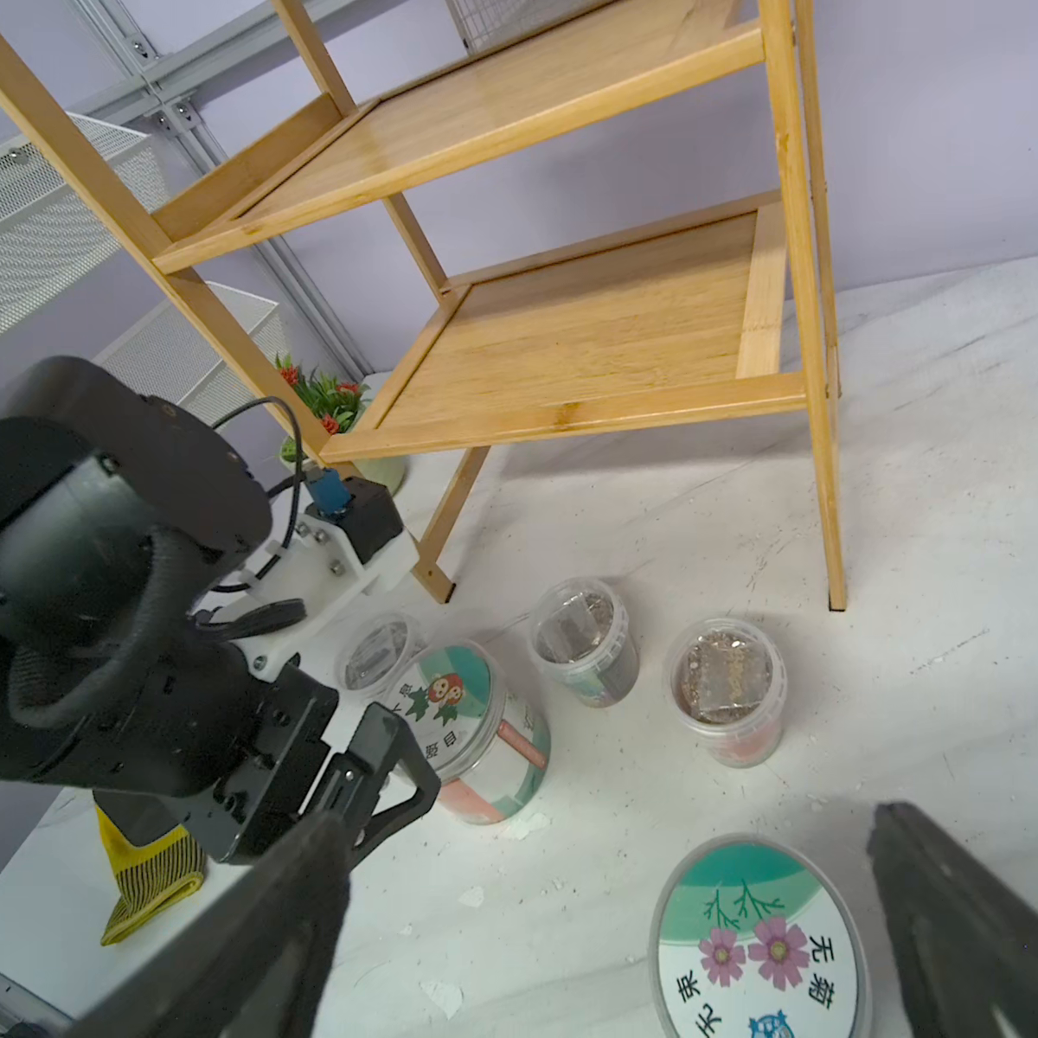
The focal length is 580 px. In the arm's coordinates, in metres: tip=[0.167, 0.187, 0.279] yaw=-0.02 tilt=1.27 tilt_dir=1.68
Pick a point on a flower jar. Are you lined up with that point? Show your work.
Flower jar: pixel (759, 944)
Going straight down, the gripper lands at: (788, 1002)
Gap right in the image: about -0.007 m
Gap up in the image: about 0.017 m
Image right, in the arm's axes = (cos(yaw), sin(yaw)) = (cos(-0.02), sin(-0.02)) = (1.000, -0.020)
Image up, in the arm's axes = (-sin(yaw), cos(yaw)) = (0.020, 1.000)
Move = gap right * image right + gap up * image up = -0.007 * (1.000, -0.020) + 0.017 * (0.020, 1.000) = (-0.007, 0.017) m
New position = tip + move = (0.167, 0.187) + (-0.007, 0.017) = (0.160, 0.204) m
Length of the move = sqrt((-0.007)^2 + 0.017^2) = 0.018 m
Lined up (within 0.02 m)? 0.018 < 0.02, so yes
